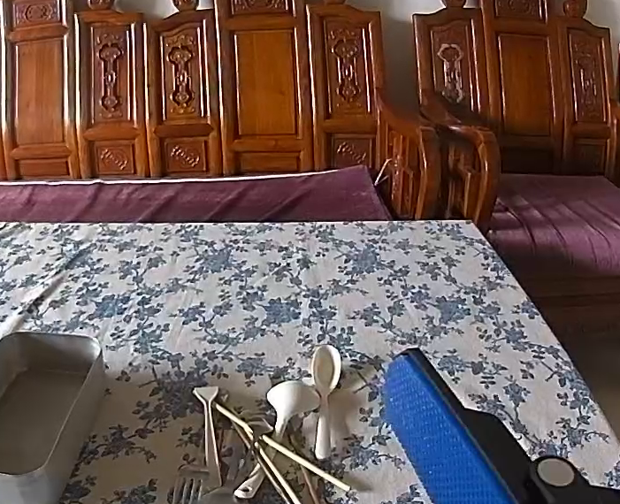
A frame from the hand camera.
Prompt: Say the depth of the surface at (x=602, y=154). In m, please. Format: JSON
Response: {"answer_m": 1.585}

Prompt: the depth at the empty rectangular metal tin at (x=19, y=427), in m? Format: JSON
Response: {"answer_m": 0.479}

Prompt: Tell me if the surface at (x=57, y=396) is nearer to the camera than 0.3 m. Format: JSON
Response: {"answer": false}

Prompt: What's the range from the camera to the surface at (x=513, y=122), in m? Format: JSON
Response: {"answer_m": 1.572}

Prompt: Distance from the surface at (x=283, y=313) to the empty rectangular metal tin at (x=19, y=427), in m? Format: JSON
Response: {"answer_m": 0.361}

